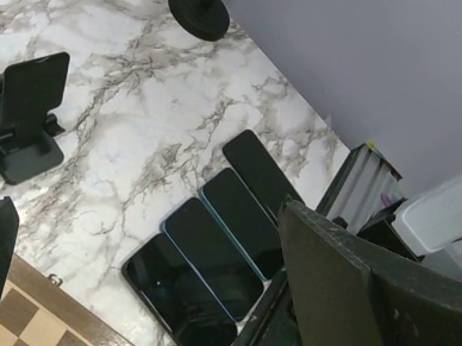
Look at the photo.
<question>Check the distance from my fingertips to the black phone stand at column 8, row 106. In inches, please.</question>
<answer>Approx. 12.2 in</answer>
